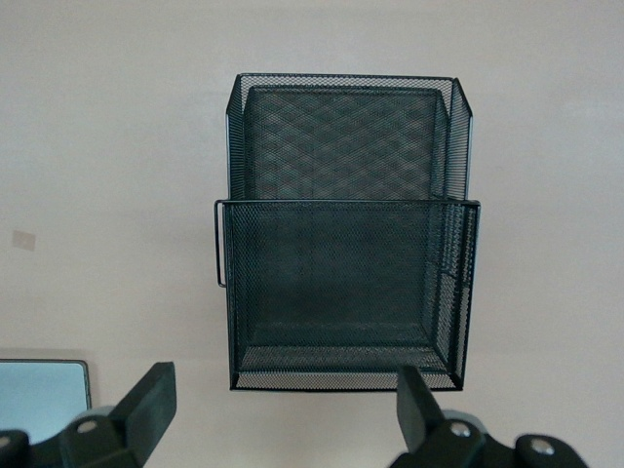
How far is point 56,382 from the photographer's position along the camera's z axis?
0.547 meters

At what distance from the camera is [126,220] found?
1.672 feet

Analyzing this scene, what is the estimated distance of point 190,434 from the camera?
22.36 inches

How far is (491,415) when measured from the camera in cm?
56.8

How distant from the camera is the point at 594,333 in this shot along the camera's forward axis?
0.546 m

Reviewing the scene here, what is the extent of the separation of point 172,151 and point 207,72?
11.1 cm

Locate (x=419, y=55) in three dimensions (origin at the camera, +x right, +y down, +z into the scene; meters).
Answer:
(0.134, -0.230, 0.477)

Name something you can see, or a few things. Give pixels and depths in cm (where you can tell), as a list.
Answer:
- black wire-mesh basket [341, 283]
- silver laptop [44, 395]: 55.1 cm

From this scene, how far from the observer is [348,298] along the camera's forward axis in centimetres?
52.8

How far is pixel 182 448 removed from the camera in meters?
0.572

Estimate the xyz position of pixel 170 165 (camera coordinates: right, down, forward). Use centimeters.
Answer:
(-19.1, -9.3, 49.8)

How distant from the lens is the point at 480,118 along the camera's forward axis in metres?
0.492

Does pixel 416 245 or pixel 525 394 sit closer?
pixel 416 245

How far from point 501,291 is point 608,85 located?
0.989ft

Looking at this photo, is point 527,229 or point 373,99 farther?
point 527,229

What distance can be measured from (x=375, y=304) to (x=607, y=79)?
1.383 ft

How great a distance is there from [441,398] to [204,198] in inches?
17.76

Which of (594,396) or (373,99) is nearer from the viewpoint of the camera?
(373,99)
